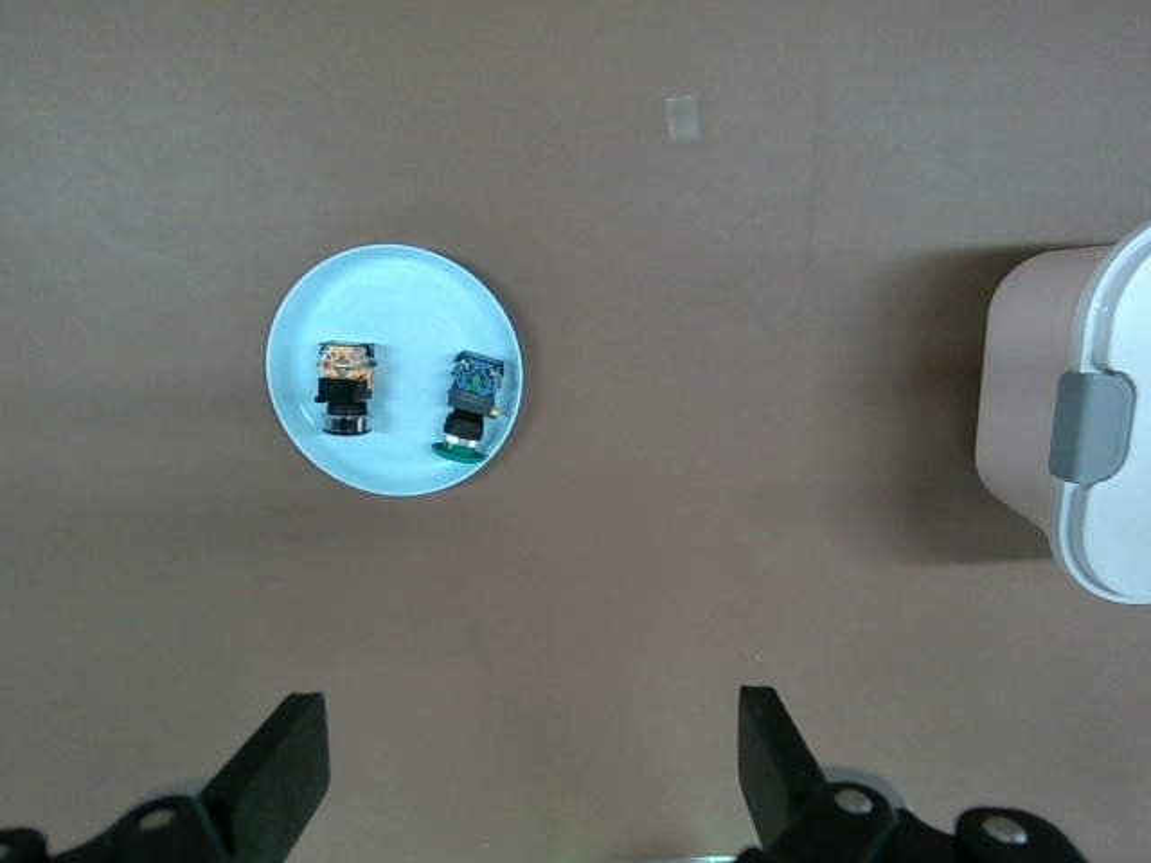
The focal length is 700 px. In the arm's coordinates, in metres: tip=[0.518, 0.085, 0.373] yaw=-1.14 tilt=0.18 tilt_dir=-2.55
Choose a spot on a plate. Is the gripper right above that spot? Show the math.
Plate: at (389, 295)
Going straight down, the gripper lands at: (552, 391)
Gap right in the image ≈ -0.117 m
Gap up in the image ≈ 0.074 m
Image right, in the arm's axes = (cos(yaw), sin(yaw)) = (cos(-1.14), sin(-1.14)) = (0.418, -0.909)
Image up, in the arm's axes = (-sin(yaw), cos(yaw)) = (0.909, 0.418)
Move = gap right × image right + gap up × image up = -0.117 × (0.418, -0.909) + 0.074 × (0.909, 0.418) = (0.018, 0.137) m
Target = tip + move = (0.518, 0.085) + (0.018, 0.137) = (0.536, 0.222) m
Length of the move = √(0.018² + 0.137²) = 0.138 m
Lined up (within 0.02 m)? 0.138 ≥ 0.02, so no
